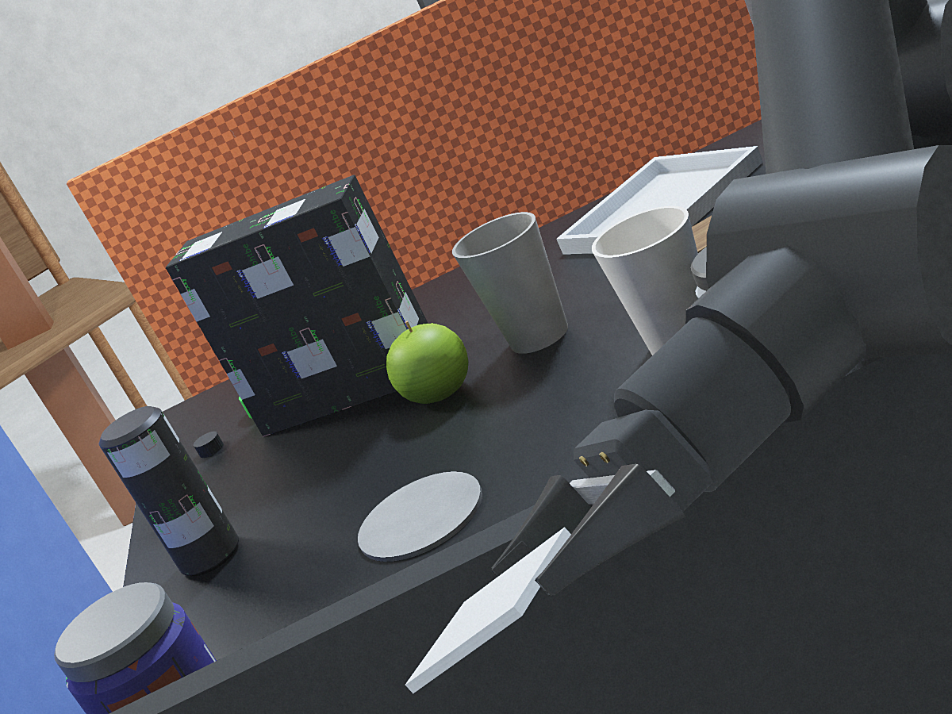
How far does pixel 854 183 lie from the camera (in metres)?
0.52

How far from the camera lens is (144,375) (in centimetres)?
357.0

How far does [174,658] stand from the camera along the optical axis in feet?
2.34

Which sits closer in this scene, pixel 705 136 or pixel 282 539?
pixel 282 539

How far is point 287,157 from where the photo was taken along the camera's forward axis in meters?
1.60

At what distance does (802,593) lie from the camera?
637 mm

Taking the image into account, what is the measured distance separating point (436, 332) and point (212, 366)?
0.69 metres

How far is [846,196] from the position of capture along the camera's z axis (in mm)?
517

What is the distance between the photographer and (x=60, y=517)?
1.39 metres

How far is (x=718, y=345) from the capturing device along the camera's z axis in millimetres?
514

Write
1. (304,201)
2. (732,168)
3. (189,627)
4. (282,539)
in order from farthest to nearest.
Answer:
(732,168) → (304,201) → (282,539) → (189,627)

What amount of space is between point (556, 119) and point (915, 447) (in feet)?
3.58

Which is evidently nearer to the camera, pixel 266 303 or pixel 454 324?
pixel 266 303

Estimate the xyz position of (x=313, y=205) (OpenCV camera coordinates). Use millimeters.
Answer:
(-140, -130, 1080)

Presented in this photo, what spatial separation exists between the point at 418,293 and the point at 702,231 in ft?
1.24

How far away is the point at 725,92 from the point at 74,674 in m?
1.24

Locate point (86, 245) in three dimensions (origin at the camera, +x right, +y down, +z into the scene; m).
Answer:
(-1.486, -0.426, 4.790)
